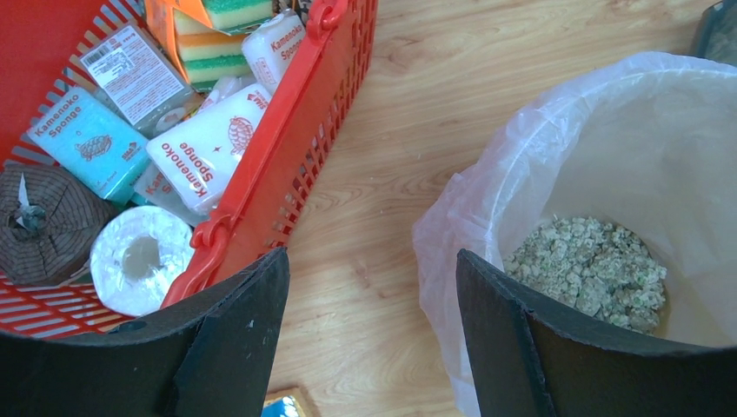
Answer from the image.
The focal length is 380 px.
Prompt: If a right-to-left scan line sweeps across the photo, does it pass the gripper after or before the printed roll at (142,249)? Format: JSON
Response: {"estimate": "before"}

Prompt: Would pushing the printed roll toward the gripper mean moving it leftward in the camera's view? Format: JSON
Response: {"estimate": "no"}

